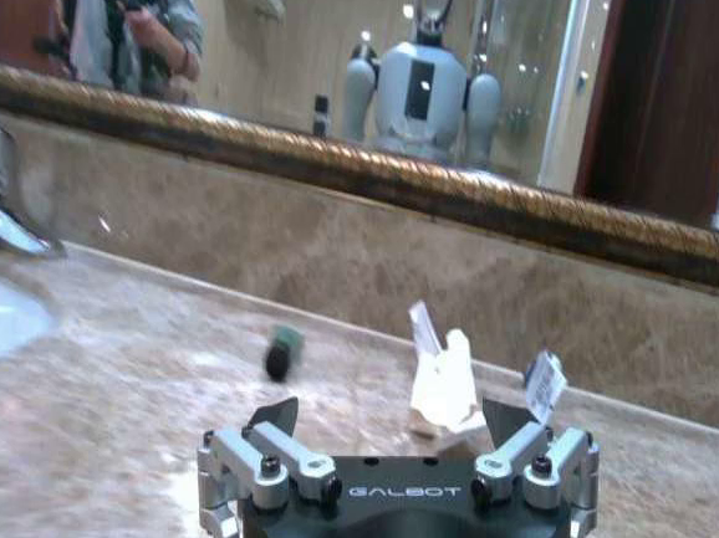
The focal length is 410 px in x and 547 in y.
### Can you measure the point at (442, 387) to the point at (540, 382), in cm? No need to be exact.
12cm

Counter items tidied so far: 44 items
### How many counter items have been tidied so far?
44 items

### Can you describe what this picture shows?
A robot gripper is held over a marbled bathroom counter with a few small items on it, below a framed mirror that reflects a robot and part of a person.

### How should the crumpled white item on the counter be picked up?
Pinch it gently, as it looks light and easily crushed.

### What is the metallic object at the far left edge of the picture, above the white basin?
It looks like a shiny metal faucet.

